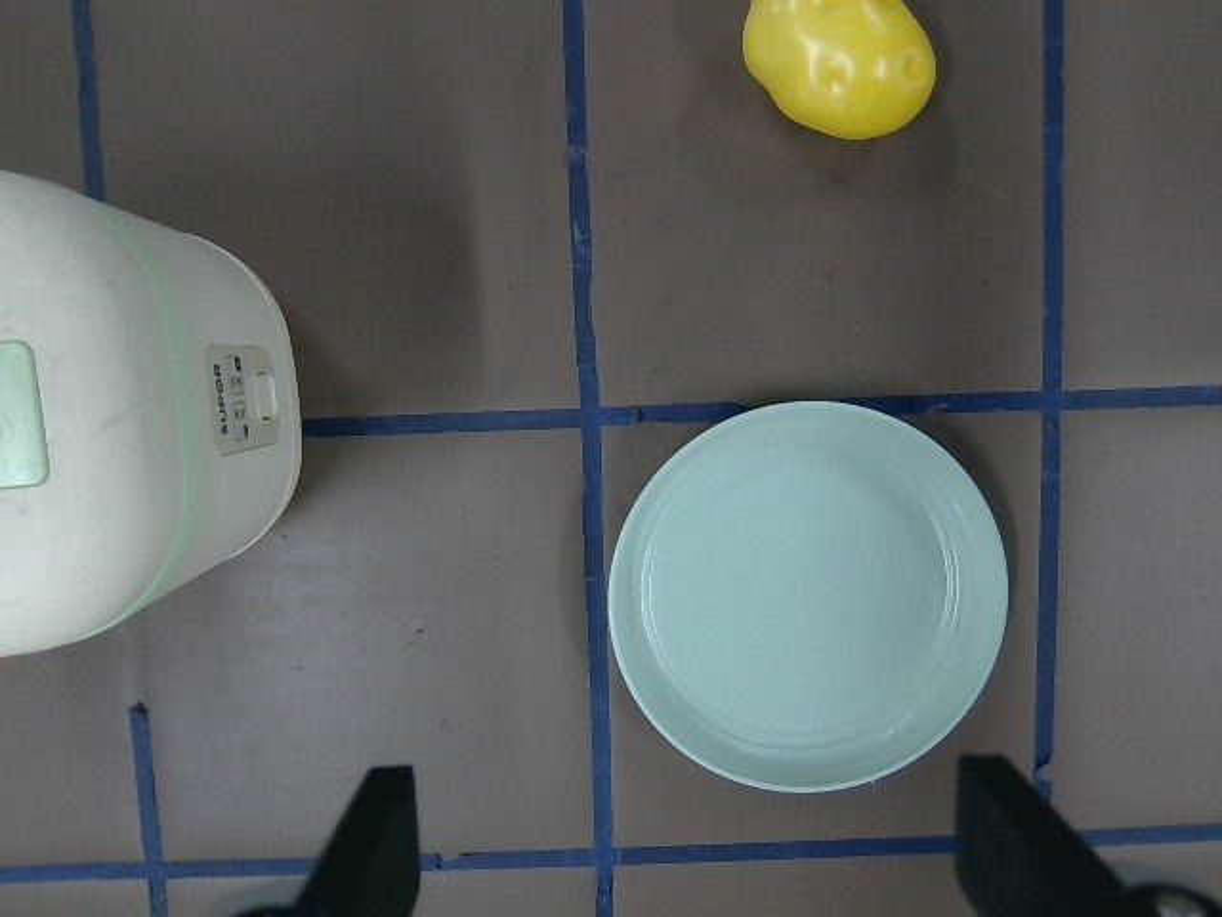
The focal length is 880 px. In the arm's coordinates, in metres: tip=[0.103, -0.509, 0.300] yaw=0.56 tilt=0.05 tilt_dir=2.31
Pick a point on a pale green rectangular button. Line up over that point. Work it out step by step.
Pale green rectangular button: at (23, 438)
Going straight down, the gripper lands at: (646, 545)
Offset right in the picture ≈ -0.198 m
Offset up in the picture ≈ 0.063 m
Picture right, in the arm's axes = (cos(yaw), sin(yaw)) = (cos(0.56), sin(0.56)) = (0.847, 0.531)
Picture up, in the arm's axes = (-sin(yaw), cos(yaw)) = (-0.531, 0.847)
Move = offset right × picture right + offset up × picture up = -0.198 × (0.847, 0.531) + 0.063 × (-0.531, 0.847) = (-0.201, -0.052) m
Target = tip + move = (0.103, -0.509) + (-0.201, -0.052) = (-0.098, -0.561) m
Length of the move = √((-0.201)² + (-0.052)²) = 0.208 m
Lined up to begin with (within 0.02 m)? 0.208 ≥ 0.02, so no
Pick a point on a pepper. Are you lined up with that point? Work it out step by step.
Pepper: at (846, 67)
Going straight down, the gripper lands at: (646, 545)
Offset right in the picture ≈ 0.093 m
Offset up in the picture ≈ 0.222 m
Picture right, in the arm's axes = (cos(yaw), sin(yaw)) = (cos(0.56), sin(0.56)) = (0.847, 0.531)
Picture up, in the arm's axes = (-sin(yaw), cos(yaw)) = (-0.531, 0.847)
Move = offset right × picture right + offset up × picture up = 0.093 × (0.847, 0.531) + 0.222 × (-0.531, 0.847) = (-0.039, 0.237) m
Target = tip + move = (0.103, -0.509) + (-0.039, 0.237) = (0.064, -0.272) m
Length of the move = √((-0.039)² + 0.237²) = 0.240 m
Lined up (within 0.02 m)? 0.240 ≥ 0.02, so no
